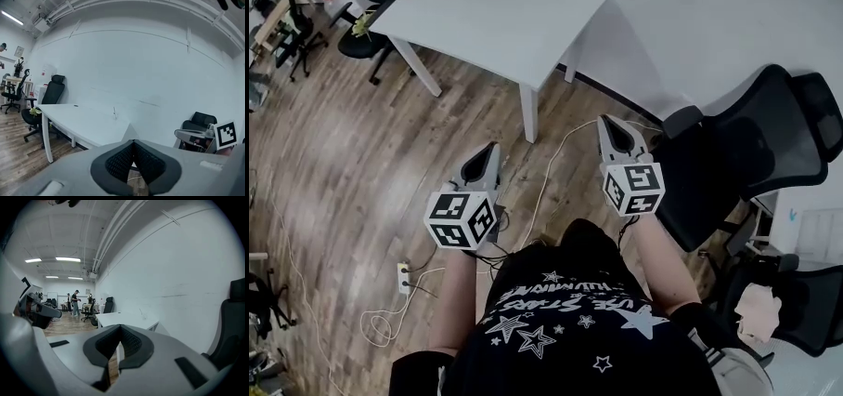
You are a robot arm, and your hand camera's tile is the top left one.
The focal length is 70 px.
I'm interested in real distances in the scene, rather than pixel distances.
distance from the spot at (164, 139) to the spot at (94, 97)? Roughly 1160 mm
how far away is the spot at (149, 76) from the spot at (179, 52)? Roughly 644 mm
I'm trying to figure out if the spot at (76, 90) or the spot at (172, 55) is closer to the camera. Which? The spot at (172, 55)
